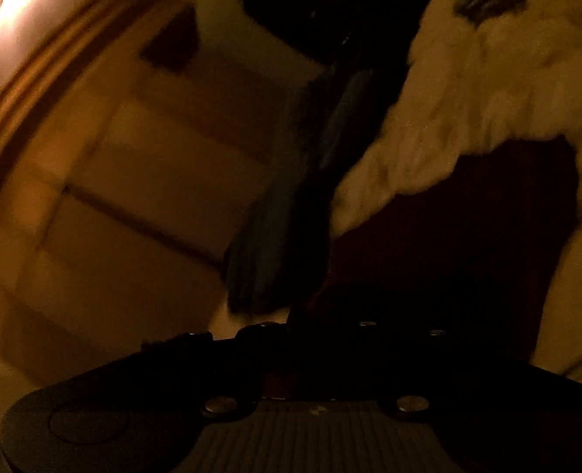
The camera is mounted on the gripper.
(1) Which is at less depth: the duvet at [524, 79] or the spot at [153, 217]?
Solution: Between the duvet at [524, 79] and the spot at [153, 217], the one that comes first in depth is the duvet at [524, 79].
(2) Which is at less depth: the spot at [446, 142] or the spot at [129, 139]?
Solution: Between the spot at [446, 142] and the spot at [129, 139], the one that comes first in depth is the spot at [446, 142].
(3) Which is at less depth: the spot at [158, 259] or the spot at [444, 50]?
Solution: Between the spot at [158, 259] and the spot at [444, 50], the one that comes first in depth is the spot at [444, 50].
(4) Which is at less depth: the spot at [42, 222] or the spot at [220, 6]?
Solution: Between the spot at [42, 222] and the spot at [220, 6], the one that comes first in depth is the spot at [42, 222].
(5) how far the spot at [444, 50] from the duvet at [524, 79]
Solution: The vector from the spot at [444, 50] to the duvet at [524, 79] has a length of 0.38 meters.
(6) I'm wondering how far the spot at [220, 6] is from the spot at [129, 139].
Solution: The spot at [129, 139] and the spot at [220, 6] sit about 1.49 meters from each other.
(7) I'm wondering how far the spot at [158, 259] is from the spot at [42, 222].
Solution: distance from the spot at [42, 222] to the spot at [158, 259] is roughly 0.84 meters
